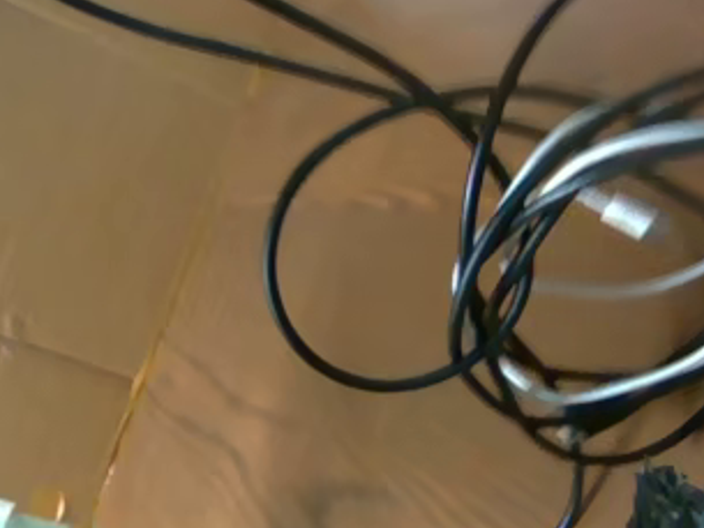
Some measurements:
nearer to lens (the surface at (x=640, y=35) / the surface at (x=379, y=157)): the surface at (x=640, y=35)
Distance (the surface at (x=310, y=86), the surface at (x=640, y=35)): 43.7 cm
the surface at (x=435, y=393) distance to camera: 45.0 cm
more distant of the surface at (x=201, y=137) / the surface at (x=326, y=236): the surface at (x=201, y=137)
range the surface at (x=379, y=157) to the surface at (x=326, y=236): 8.1 cm
